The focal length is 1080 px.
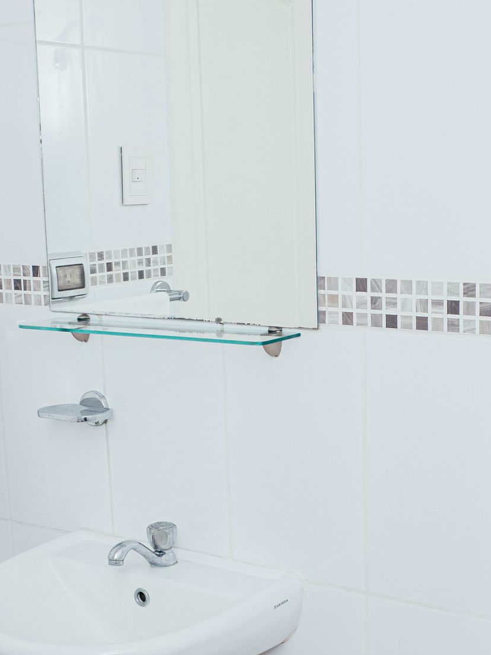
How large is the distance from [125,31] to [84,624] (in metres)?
1.02

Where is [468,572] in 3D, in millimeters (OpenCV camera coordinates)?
(342, 375, 1617)

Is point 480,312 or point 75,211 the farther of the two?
point 75,211

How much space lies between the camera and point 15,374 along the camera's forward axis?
2122 mm

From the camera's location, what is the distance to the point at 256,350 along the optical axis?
69.9 inches

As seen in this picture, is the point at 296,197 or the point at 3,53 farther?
the point at 3,53

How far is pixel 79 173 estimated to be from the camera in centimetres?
195

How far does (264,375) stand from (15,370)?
0.59 m

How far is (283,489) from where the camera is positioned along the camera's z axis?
1784 mm

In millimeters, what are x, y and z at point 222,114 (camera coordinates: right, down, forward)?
(-36, -338, 1740)

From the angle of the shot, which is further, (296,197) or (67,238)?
(67,238)

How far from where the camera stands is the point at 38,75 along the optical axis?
1.98 m

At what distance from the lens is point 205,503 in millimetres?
1890

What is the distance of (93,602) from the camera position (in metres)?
1.89

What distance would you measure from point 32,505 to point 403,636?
830 mm

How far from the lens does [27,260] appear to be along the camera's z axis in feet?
6.76

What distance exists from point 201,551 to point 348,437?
1.29ft

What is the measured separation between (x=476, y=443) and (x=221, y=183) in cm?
58

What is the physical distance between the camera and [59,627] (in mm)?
1859

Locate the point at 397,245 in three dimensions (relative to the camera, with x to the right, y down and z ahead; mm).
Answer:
(230, -123, 1616)

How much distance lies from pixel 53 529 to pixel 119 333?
52cm
